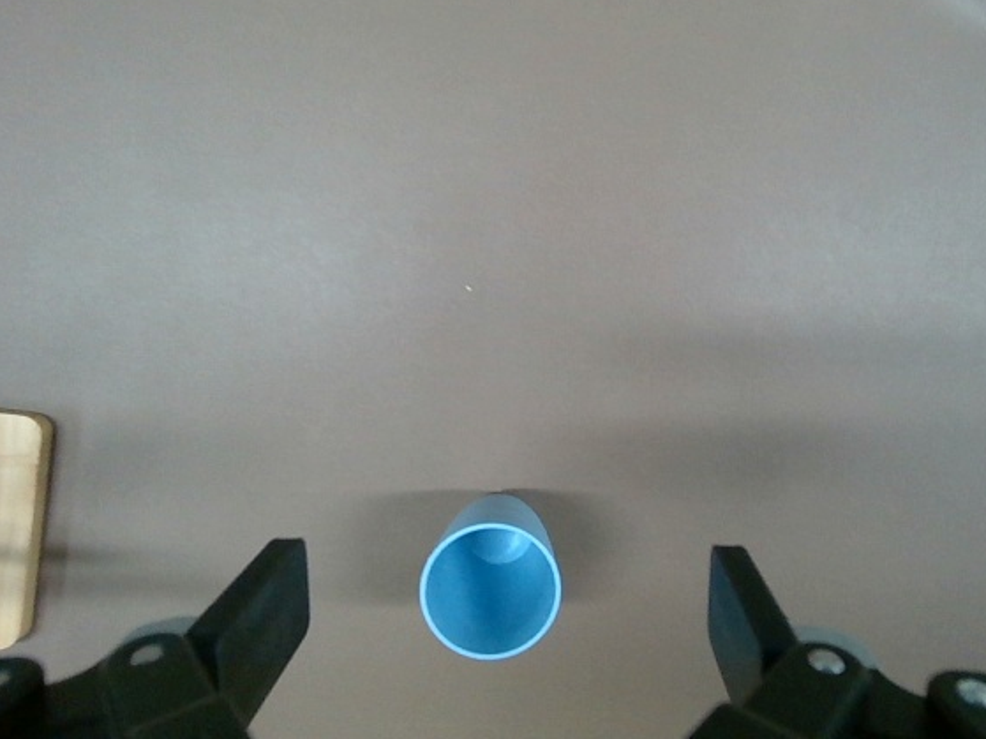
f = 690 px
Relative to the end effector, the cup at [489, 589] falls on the left.
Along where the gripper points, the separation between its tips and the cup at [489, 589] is 28.0 centimeters.
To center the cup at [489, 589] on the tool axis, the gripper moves 3.2 centimeters to the left and 14.1 centimeters down.
